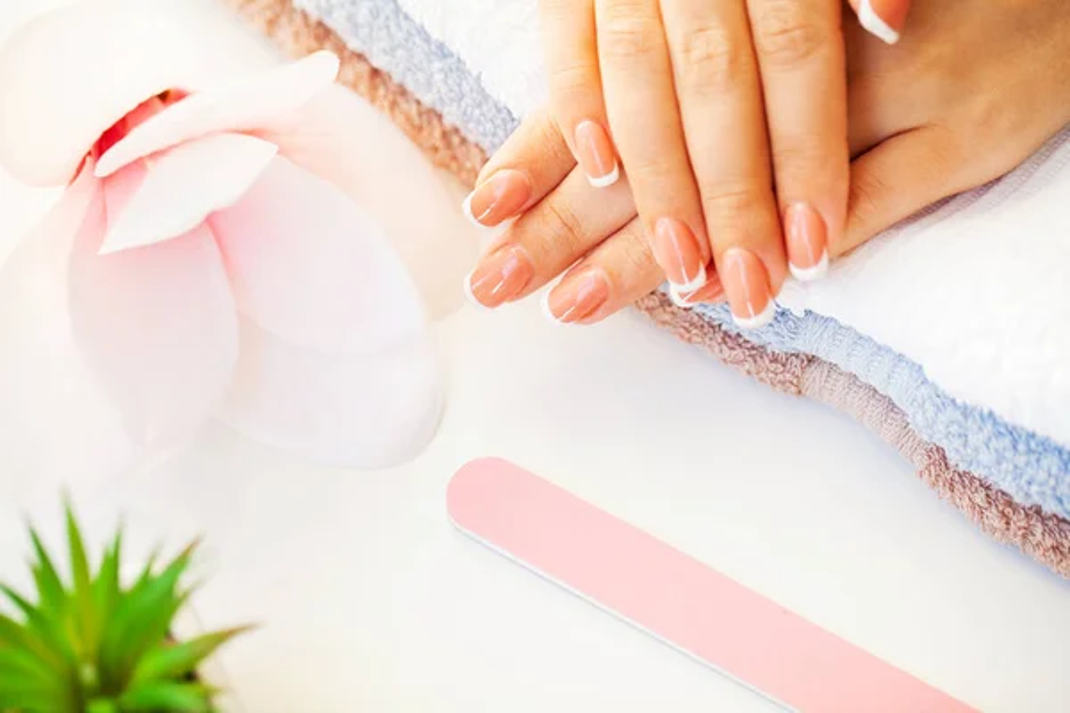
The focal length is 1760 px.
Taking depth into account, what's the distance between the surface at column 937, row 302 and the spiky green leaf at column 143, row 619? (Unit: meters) 0.206
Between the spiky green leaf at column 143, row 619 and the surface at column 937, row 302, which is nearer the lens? spiky green leaf at column 143, row 619
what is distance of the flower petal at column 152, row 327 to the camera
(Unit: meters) 0.424
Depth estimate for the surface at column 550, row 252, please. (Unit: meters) 0.474
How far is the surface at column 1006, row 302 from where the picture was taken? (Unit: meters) 0.425
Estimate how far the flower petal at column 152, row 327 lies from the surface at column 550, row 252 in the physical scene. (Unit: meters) 0.110
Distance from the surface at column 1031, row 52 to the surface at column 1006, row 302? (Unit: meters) 0.070
